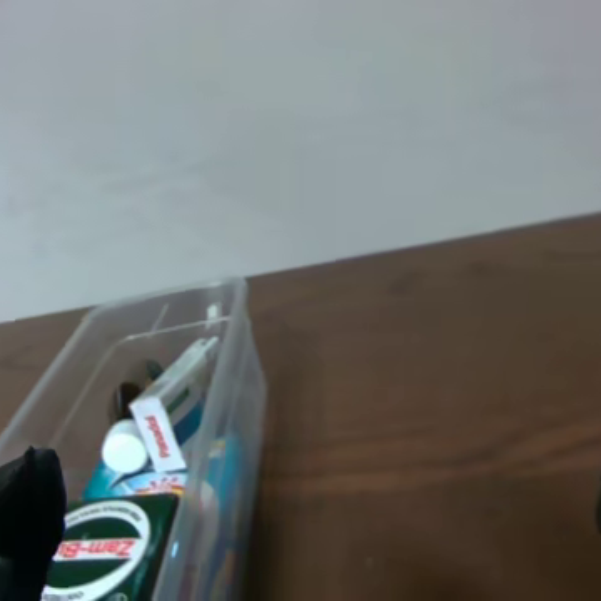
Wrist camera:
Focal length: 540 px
Please say if the container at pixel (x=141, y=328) is on the left or right of the tool. Tell me briefly.
Left, as far as I can tell.
would 500 millimetres of forward travel leave the gripper short of the container
nope
